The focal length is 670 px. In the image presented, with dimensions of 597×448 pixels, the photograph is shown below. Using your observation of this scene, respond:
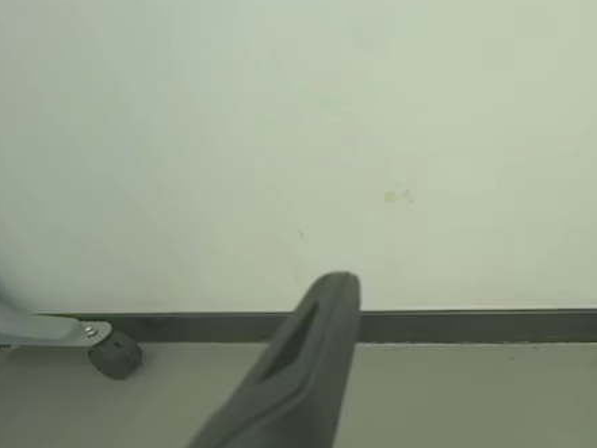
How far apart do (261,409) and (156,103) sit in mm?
694

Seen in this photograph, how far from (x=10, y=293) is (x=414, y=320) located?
1.890 feet

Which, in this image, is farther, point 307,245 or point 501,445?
point 307,245

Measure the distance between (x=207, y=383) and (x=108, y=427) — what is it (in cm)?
11.9

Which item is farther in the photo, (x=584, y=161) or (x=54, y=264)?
(x=54, y=264)

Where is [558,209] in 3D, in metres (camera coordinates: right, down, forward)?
(0.248, -0.018, 0.620)

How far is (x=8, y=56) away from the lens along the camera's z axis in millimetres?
805

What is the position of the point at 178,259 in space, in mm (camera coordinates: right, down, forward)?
(-135, 43, 885)

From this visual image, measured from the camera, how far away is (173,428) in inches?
32.69

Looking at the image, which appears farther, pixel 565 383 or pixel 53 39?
pixel 53 39

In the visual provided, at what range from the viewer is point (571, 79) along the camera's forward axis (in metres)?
0.544

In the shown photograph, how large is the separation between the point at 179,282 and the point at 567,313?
48.1 centimetres

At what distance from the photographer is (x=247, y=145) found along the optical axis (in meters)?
0.741

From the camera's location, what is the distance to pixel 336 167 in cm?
70.6

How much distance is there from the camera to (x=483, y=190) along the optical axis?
64.5 centimetres

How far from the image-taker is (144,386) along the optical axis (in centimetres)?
92.0

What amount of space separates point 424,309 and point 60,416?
47.4 centimetres

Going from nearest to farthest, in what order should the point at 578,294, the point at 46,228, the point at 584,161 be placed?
the point at 584,161 → the point at 578,294 → the point at 46,228

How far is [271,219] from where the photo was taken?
2.577 feet

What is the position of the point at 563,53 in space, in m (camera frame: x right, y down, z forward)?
(0.217, -0.147, 0.536)

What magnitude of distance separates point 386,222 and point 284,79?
17.3cm

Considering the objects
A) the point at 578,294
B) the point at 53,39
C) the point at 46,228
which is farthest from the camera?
the point at 46,228

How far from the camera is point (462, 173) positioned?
647 millimetres
